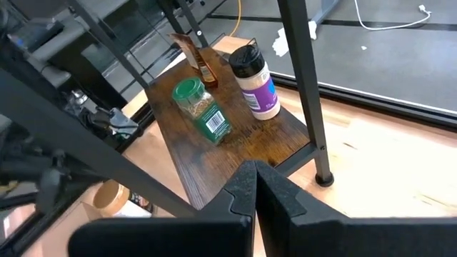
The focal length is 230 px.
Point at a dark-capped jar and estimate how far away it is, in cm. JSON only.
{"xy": [255, 75], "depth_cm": 31.2}
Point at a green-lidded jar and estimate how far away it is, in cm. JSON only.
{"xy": [200, 107], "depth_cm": 33.1}
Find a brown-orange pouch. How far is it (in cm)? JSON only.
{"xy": [196, 58], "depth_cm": 43.6}
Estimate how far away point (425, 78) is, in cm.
134.0
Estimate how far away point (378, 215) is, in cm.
33.3
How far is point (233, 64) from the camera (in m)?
0.312
